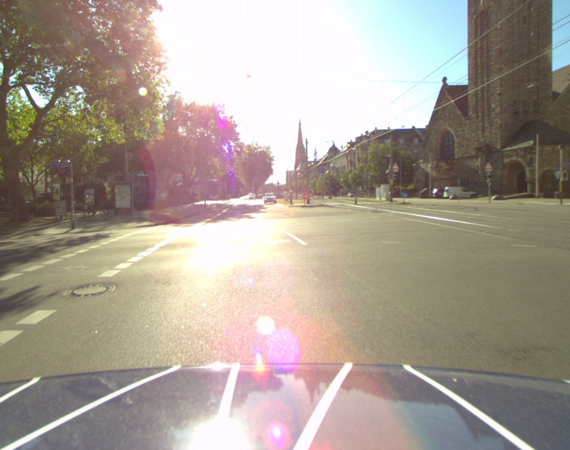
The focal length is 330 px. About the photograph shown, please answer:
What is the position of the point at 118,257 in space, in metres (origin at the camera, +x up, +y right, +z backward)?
(-0.84, -4.35, -8.14)

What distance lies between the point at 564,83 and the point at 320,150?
43.4 metres

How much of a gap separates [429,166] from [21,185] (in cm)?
6310

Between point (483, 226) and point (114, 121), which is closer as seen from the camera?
point (483, 226)

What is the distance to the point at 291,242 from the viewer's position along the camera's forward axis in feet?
35.7

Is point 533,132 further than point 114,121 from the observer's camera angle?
Yes

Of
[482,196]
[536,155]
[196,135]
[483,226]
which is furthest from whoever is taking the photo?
[196,135]

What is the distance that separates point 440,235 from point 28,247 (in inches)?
553

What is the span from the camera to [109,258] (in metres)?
8.03

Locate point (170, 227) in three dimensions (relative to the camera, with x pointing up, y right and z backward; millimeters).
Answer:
(-107, -6149, -16829)

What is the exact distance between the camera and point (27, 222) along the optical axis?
1788 cm

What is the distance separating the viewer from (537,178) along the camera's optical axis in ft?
147

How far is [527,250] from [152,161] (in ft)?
164

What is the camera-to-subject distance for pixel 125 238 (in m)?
11.8

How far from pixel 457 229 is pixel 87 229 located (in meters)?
16.7

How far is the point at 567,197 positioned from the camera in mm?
44813

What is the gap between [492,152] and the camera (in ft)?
179

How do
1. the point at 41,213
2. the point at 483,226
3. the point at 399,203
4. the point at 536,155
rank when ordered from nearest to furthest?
the point at 483,226 → the point at 41,213 → the point at 399,203 → the point at 536,155

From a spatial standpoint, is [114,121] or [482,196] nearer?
[114,121]

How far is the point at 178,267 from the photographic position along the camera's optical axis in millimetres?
7136

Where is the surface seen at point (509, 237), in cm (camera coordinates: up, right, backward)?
(-35, 707, -1205)

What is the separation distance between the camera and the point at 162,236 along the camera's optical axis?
1211cm

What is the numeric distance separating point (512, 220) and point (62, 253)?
1951cm
